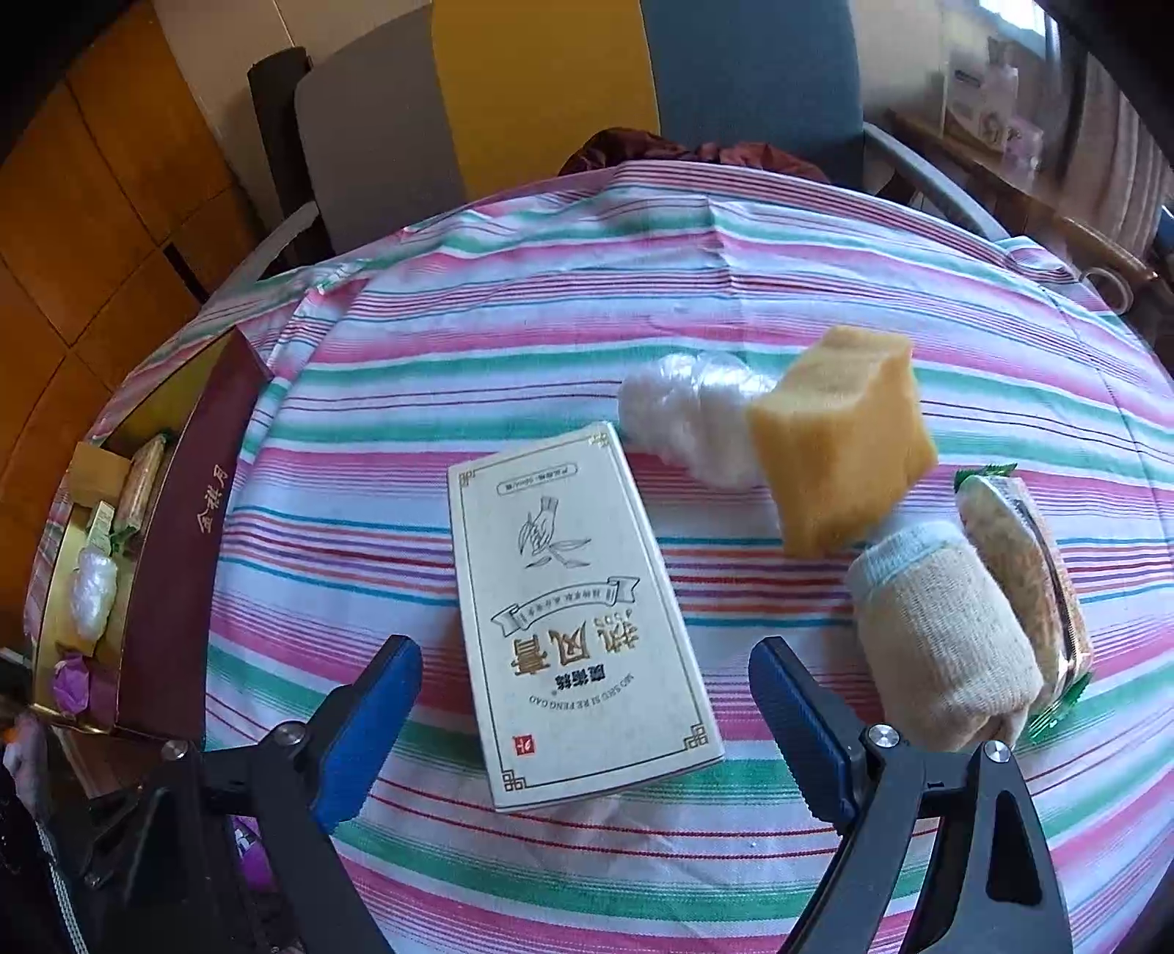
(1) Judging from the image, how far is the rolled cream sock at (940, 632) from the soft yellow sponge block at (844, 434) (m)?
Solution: 0.064 meters.
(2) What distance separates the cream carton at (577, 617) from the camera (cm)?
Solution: 10.3 centimeters.
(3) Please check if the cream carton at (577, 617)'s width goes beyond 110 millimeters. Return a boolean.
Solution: False
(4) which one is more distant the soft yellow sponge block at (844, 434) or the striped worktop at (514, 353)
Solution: The striped worktop.
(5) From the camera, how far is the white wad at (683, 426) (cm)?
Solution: 15.8 centimeters.
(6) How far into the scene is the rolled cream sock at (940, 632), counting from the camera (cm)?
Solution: 9.2 centimeters.
